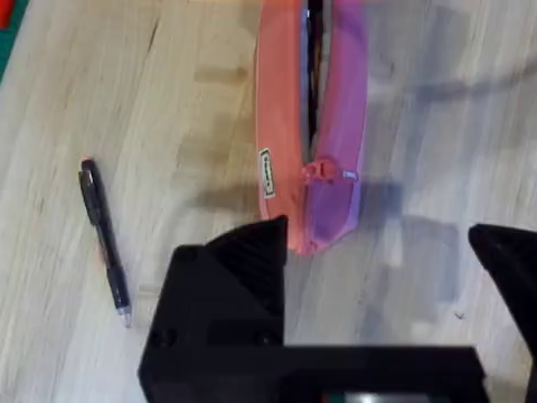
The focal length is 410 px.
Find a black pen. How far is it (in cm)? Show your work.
Location: (104, 242)
Endpoints: (85, 159), (125, 325)
Size in pixels = √((125 - 85)² + (325 - 159)²) = 171 px
Physical size ≈ 14.3 cm
Distance = focal length · physical size / size in pixels = 410 · 14.3 / 171 = 34.3 cm
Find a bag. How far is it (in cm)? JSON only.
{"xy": [313, 146], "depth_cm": 26.3}
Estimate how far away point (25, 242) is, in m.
0.348
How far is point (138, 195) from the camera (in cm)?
35.0
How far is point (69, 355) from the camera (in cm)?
34.1
